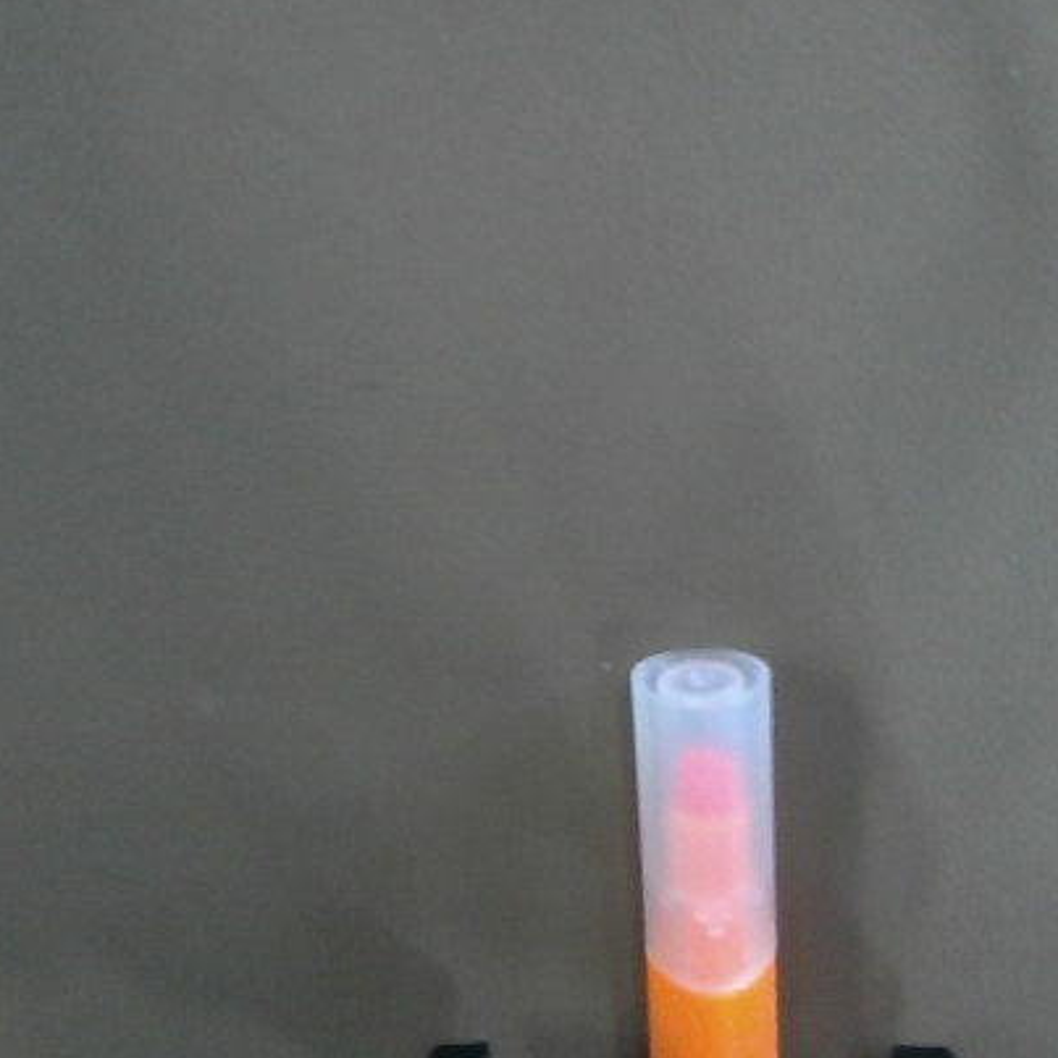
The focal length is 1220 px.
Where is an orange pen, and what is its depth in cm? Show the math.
Pixel: (707, 867)
Endpoints: (643, 867), (774, 863)
Span in pixels = √((774 - 643)² + (867 - 863)²) = 131 px
Physical span ≈ 1.5 cm
Depth = focal length × physical span / span in pixels = 1220 × 1.5 / 131 = 14.0 cm
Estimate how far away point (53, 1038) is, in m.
0.162
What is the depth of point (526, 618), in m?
0.146
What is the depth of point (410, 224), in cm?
13.6
